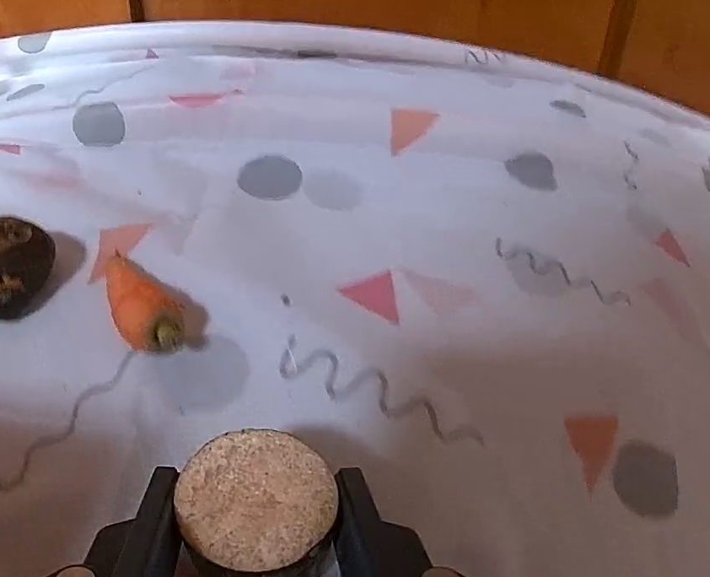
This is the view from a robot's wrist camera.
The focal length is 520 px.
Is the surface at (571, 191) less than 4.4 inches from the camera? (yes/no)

no

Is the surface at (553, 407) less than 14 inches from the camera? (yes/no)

yes

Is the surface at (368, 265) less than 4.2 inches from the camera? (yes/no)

no

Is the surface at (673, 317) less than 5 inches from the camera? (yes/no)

no

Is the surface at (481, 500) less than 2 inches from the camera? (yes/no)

no

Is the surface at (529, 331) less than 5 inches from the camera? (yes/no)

no

